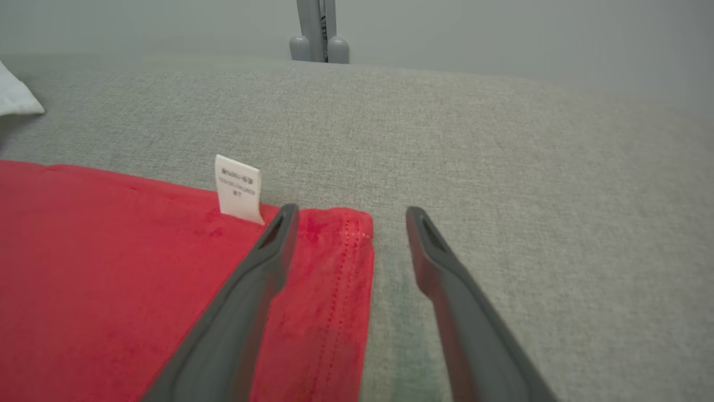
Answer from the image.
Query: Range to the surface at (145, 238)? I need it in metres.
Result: 0.131
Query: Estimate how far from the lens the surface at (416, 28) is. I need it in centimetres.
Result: 44.1
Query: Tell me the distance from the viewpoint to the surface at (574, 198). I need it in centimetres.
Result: 15.3
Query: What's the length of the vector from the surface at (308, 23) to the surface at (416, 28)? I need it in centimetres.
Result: 18.4
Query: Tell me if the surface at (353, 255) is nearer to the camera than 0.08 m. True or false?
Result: false
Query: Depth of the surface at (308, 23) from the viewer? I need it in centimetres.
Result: 46.4
